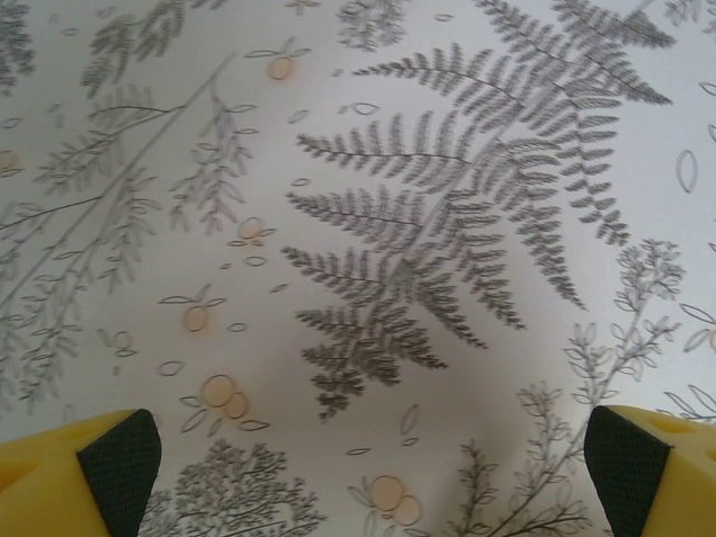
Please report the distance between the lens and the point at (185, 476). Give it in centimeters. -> around 13.6 centimetres
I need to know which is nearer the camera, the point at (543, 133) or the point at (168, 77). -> the point at (543, 133)
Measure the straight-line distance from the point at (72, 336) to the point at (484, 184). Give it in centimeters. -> around 14.5 centimetres
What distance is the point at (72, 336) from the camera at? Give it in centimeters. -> around 14.8 centimetres
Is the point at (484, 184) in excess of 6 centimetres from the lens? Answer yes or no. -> yes
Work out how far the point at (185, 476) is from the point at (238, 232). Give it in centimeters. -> around 7.9 centimetres
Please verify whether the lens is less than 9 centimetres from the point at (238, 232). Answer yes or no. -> no
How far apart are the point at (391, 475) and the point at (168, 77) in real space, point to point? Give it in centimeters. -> around 15.3 centimetres
